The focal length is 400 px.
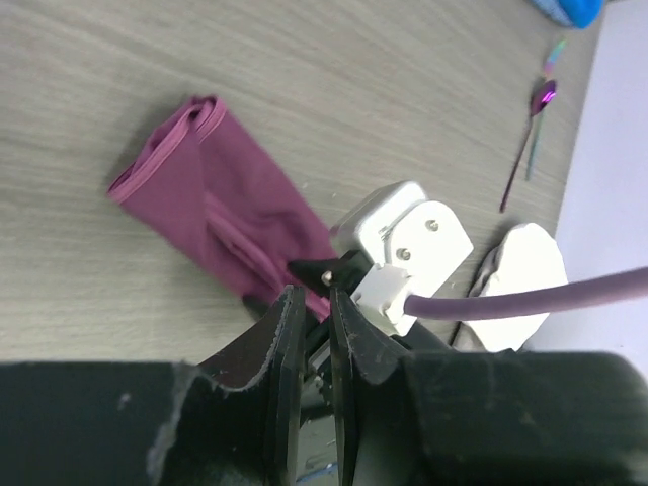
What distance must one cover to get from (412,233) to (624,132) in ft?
2.597

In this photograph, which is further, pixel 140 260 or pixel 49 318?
pixel 140 260

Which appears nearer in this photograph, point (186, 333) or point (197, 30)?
point (197, 30)

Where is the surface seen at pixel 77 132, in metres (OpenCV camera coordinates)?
(-0.134, -0.061, 0.212)

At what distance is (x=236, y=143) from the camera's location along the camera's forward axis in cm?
26.1

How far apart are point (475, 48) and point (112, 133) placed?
16.25 inches

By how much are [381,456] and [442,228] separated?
126 mm

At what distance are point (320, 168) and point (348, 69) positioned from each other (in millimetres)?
88

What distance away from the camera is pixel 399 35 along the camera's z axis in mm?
369

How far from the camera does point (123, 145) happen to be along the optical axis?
22.9 cm

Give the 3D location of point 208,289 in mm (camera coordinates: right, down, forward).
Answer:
(-83, 31, 282)

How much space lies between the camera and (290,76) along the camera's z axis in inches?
11.67

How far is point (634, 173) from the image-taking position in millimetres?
707

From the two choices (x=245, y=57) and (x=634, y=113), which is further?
(x=634, y=113)

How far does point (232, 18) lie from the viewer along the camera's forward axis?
0.259 m

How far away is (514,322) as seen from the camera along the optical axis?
0.592 meters

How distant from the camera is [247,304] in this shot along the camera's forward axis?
0.288 metres
